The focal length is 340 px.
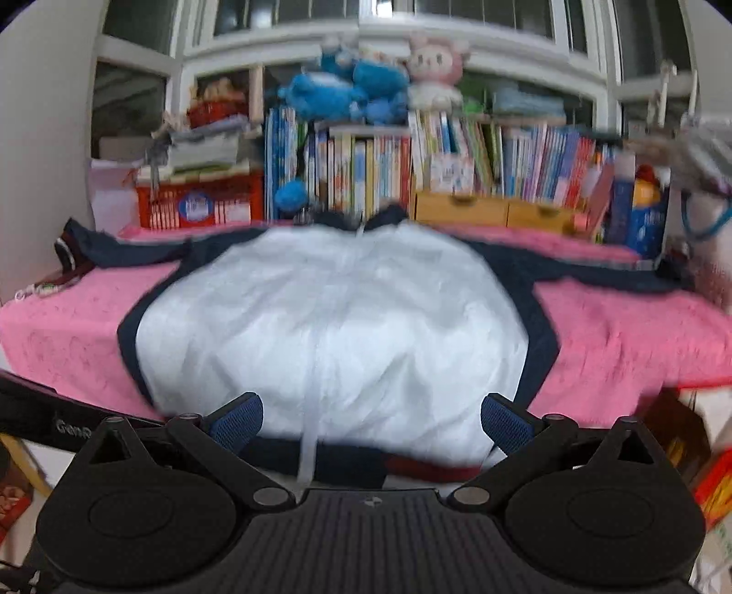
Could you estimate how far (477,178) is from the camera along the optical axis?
81.0 centimetres

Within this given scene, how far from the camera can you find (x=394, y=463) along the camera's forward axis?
0.977ft

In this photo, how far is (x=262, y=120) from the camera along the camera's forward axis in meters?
0.696

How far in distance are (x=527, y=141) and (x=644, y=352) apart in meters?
0.672

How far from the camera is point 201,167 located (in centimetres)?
66.4

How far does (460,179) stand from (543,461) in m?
0.816

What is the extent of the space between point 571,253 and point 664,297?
0.803 feet

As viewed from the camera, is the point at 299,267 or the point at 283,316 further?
the point at 299,267

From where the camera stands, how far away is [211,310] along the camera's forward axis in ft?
0.985

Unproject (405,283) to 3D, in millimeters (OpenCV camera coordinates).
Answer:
(35, -35, 375)

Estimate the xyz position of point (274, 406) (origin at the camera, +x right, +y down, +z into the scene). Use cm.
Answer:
(-8.5, 7.9, 28.0)

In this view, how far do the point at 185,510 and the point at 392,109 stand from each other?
2.885 feet

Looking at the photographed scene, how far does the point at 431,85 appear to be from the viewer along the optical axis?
0.743 metres

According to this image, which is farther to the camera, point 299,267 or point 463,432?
point 299,267

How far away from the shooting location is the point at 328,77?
0.693m

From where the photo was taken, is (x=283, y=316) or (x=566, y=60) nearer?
(x=283, y=316)

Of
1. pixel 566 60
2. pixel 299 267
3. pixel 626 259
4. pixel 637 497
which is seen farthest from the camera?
pixel 566 60

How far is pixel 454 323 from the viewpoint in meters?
0.298

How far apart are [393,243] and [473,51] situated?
0.753 m

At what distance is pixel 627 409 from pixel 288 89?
36.79 inches

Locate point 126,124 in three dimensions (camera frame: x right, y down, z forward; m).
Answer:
(-0.658, -0.510, 0.631)

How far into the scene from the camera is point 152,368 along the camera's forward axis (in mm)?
277

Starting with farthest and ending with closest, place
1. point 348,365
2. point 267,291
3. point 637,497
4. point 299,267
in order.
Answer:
point 299,267, point 267,291, point 348,365, point 637,497
